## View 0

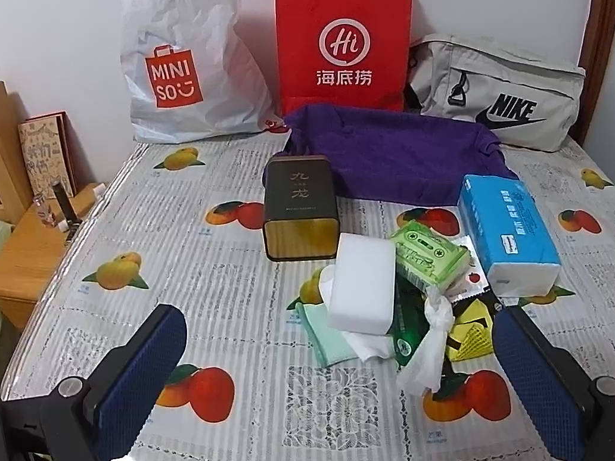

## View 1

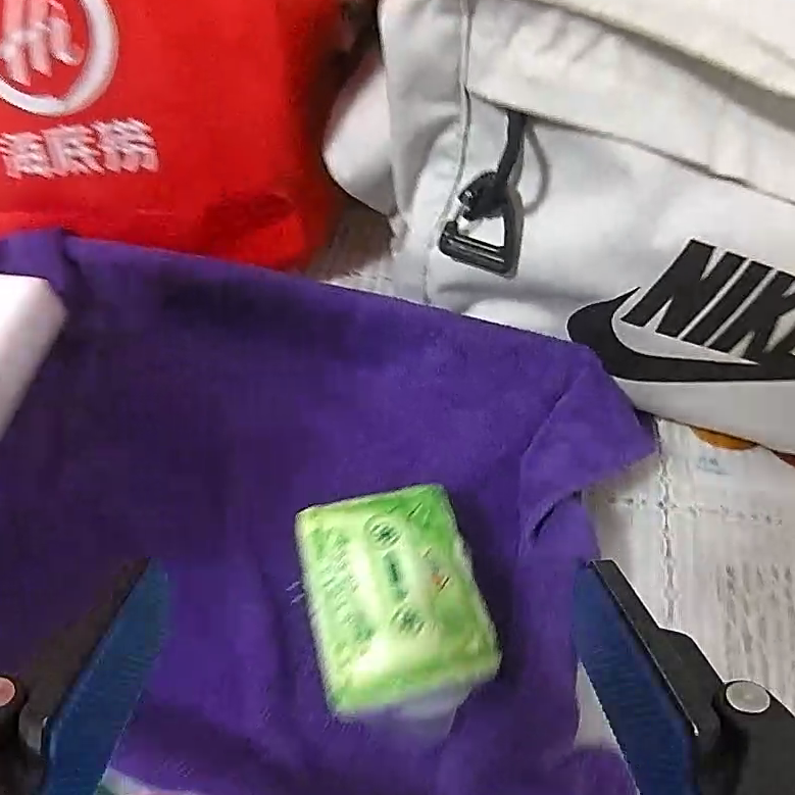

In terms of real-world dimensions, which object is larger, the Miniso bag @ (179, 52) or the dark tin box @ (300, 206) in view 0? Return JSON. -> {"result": "Miniso bag"}
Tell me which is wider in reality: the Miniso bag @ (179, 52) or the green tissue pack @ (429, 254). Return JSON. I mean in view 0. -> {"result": "Miniso bag"}
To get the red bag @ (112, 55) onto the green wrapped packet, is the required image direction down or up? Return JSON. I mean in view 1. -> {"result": "down"}
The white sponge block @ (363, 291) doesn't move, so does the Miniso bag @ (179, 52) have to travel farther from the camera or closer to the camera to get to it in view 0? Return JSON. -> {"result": "closer"}
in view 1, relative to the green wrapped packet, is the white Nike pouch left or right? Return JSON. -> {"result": "right"}
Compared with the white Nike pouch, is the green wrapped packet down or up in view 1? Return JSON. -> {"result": "down"}
